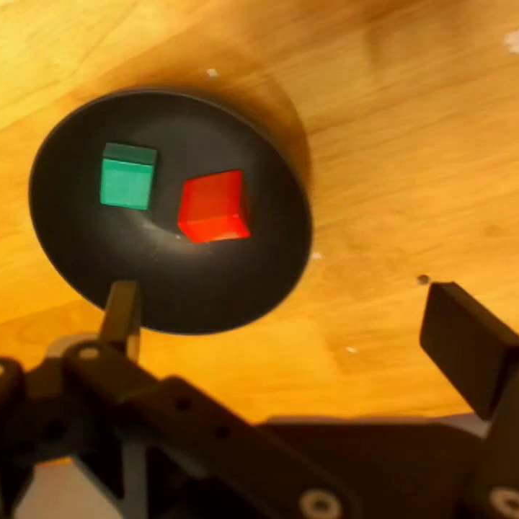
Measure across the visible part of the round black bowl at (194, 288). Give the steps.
Actual span ≈ 17.0 cm
Edges: (37, 153), (305, 268)
Span in pixels = √((305 − 37)² + (268 − 153)²) = 292 px
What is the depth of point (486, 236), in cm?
34.1
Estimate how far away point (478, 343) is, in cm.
13.3
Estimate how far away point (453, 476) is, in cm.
8.3
